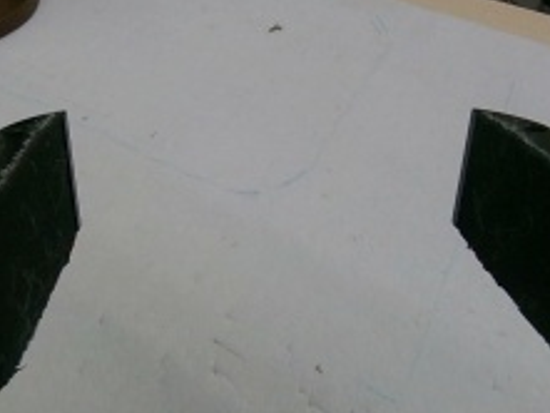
Find the real distance, not the image one, between the point at (210, 155) and the point at (541, 386). Answer in centimetres. Leave out the unit. 16.0
Need to know if the point at (220, 200) is further from the camera than the point at (511, 65). No.
Depth reading at the point at (21, 185) in centimetres? Leave out the unit. 8.3
Work out how far the point at (230, 118) is from the camera's viewpoint. Answer in centimetres. Leave out the unit. 27.3
